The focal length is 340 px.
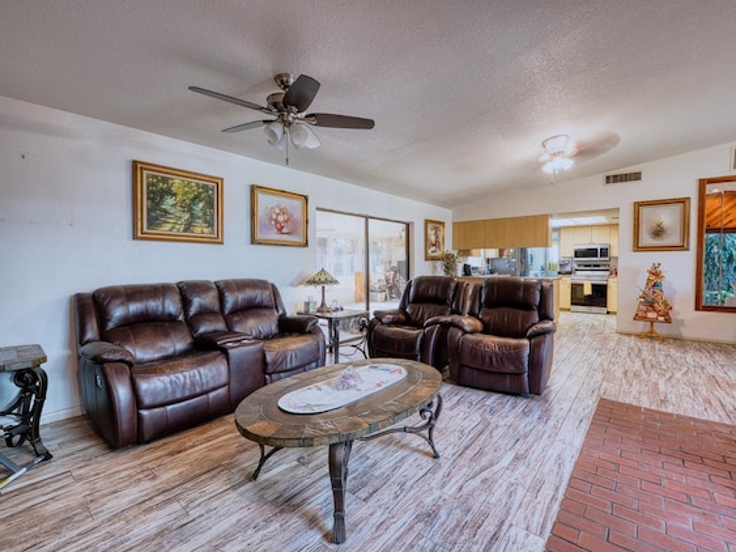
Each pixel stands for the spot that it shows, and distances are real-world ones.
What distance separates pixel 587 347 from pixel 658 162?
332 cm

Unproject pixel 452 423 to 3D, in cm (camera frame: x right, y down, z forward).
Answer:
(67, 115, 265)

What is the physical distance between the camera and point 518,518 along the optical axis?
1657mm

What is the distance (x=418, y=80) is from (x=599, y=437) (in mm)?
2980

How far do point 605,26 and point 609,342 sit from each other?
14.9 feet

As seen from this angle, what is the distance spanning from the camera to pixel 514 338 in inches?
136

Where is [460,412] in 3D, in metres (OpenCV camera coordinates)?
(0.78, 1.14, 2.83)

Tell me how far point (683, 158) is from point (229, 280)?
688 cm

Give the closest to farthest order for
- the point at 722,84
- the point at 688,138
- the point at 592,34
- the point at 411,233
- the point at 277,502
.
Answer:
the point at 277,502 → the point at 592,34 → the point at 722,84 → the point at 688,138 → the point at 411,233

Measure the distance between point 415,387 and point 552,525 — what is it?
0.92 meters

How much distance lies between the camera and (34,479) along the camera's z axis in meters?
2.13

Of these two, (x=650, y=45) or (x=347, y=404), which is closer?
(x=347, y=404)

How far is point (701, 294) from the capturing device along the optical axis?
5103 millimetres

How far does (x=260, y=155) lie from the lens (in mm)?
4052

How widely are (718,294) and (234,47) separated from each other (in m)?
7.07

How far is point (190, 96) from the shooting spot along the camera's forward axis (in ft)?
8.95

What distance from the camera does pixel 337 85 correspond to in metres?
2.69

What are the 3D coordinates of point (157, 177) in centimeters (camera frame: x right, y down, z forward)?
(-203, -95, 341)

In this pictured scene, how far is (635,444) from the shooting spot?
226 centimetres

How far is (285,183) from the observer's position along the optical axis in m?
4.51

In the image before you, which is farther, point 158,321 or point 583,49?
point 158,321

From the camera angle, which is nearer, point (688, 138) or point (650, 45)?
point (650, 45)

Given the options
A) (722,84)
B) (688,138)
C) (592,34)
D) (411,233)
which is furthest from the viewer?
(411,233)
